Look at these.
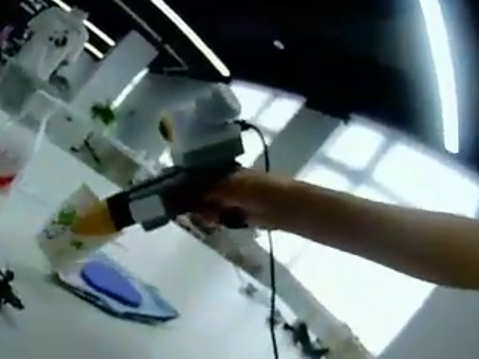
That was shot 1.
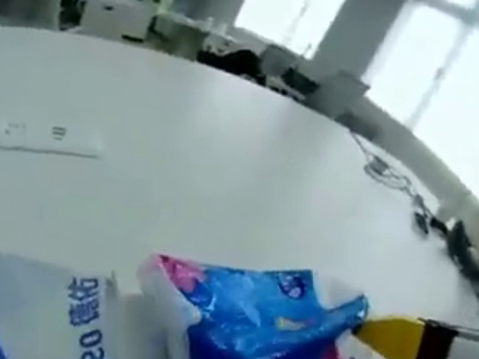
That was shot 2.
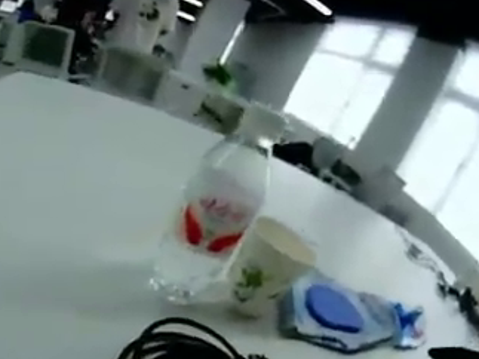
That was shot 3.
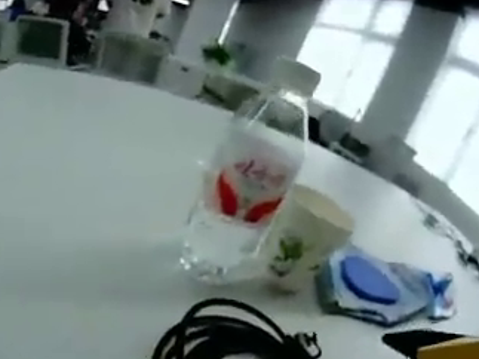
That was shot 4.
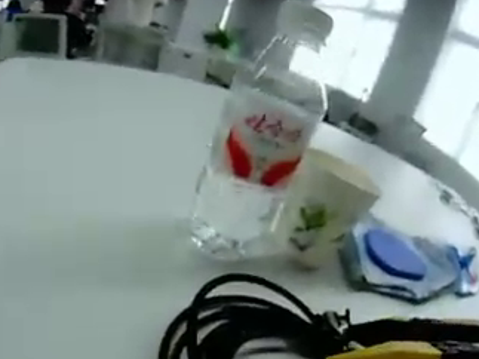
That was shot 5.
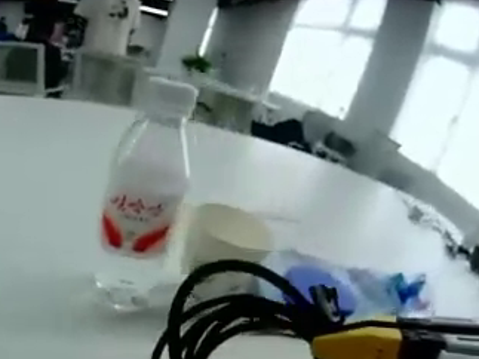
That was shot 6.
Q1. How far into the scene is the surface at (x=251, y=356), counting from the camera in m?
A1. 0.232

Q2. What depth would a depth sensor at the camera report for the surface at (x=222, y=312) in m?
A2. 0.147

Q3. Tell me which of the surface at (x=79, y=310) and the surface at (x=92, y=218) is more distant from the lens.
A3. surface at (x=92, y=218)

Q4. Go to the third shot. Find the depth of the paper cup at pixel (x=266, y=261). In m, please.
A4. 0.263

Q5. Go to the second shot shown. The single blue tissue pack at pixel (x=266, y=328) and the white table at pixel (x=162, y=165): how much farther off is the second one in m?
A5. 0.159

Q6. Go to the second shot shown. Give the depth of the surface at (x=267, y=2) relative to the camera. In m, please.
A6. 3.509

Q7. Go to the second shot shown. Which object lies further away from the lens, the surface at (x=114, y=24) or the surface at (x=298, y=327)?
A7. surface at (x=114, y=24)

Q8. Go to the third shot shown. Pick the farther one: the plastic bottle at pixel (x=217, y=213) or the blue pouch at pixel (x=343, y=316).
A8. blue pouch

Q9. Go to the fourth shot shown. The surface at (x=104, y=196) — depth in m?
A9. 0.287

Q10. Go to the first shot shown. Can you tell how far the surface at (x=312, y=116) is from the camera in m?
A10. 3.631

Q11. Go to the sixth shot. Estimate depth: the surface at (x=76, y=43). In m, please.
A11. 2.199

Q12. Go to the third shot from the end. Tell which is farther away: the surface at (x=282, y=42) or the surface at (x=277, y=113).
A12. surface at (x=282, y=42)

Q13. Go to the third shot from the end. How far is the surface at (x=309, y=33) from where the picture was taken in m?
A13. 4.342

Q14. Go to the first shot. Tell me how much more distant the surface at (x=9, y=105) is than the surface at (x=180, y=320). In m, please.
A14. 1.177

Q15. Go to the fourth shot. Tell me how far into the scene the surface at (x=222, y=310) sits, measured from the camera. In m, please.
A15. 0.216

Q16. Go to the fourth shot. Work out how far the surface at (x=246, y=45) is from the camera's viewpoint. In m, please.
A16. 5.705

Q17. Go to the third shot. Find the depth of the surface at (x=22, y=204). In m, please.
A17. 0.262

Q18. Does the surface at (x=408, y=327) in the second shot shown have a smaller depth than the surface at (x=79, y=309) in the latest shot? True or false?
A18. true

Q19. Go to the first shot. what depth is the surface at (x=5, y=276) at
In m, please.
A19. 0.223

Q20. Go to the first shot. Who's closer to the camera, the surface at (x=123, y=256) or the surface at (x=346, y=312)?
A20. surface at (x=123, y=256)

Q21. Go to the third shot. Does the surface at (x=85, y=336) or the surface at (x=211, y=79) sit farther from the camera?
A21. surface at (x=211, y=79)

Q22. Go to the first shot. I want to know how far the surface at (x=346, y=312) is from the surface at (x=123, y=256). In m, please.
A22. 2.185

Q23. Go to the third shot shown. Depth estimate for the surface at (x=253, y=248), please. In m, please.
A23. 0.270

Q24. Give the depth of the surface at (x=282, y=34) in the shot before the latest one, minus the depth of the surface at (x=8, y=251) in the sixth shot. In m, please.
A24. -0.059

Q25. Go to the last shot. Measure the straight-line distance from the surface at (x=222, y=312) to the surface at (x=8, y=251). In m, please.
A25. 0.221

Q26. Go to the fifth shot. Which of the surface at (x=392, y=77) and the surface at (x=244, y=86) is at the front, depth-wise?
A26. surface at (x=244, y=86)

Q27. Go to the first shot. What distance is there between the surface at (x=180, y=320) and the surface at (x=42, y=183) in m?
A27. 0.401

